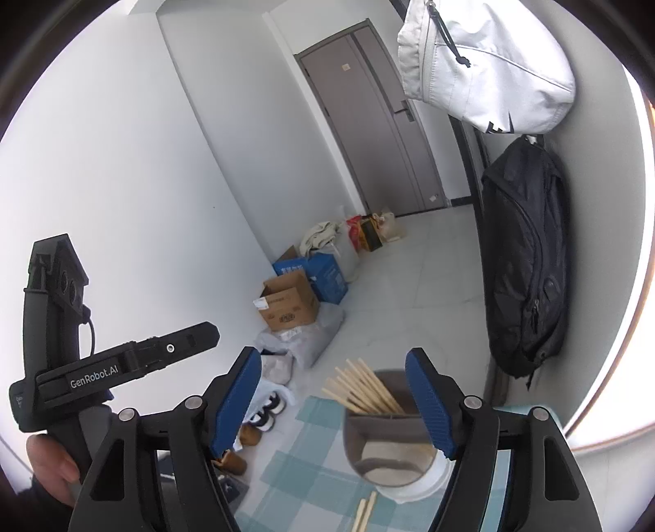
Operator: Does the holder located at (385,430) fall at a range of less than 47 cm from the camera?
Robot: Yep.
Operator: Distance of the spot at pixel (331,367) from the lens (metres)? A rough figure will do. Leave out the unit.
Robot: 1.11
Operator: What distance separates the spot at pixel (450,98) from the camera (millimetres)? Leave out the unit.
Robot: 219
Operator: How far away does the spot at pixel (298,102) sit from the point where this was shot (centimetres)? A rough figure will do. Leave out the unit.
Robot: 184
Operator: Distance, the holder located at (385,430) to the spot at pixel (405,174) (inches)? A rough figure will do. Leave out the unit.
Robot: 93
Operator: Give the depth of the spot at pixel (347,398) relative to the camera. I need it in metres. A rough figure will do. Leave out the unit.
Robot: 0.26
